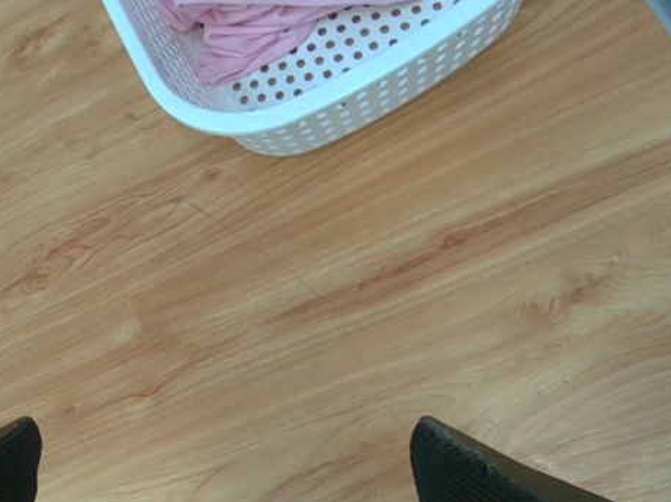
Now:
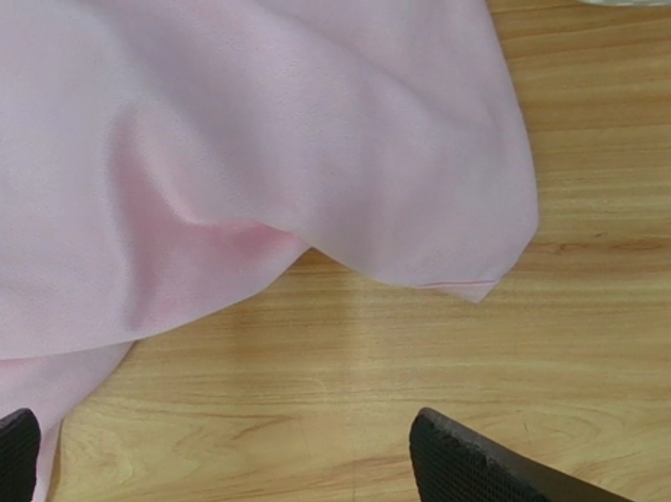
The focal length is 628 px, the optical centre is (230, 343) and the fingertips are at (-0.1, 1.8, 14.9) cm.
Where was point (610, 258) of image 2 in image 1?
[398, 279]
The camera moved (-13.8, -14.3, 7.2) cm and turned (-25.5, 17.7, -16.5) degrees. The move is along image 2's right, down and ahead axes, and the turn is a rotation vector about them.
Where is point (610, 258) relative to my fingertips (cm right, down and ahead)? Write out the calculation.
In image 1: (398, 279)
Lens distortion: small
Corrected for the turn = (398, 279) rotated by (25.5, -17.7, 16.5) degrees = (265, 3)
Disparity in x = 265 − 610 = -345 px
Pixels from centre = 265 − 230 = 35 px
Depth = (focal length × move right − pixels from centre × move ahead) ÷ disparity = (628 × (-13.8) − 35 × 7.2) ÷ (-345) = (-8666.4 − 252) ÷ (-345) = -8918.4 ÷ (-345) = 25.9 cm
Right of the camera = (x − centre x) × depth ÷ focal length = (610 − 230) × 25.9 ÷ 628 = 15.7 cm
Down from the camera = (y − centre y) × depth ÷ focal length = (258 − 343) × 25.9 ÷ 628 = -3.5 cm
Offset = (right, down, depth) − fingertips = (15.7, -3.5, 25.9) − (-0.1, 1.8, 14.9) = (15.8, -5.3, 11.0) cm
Between the fingers? no
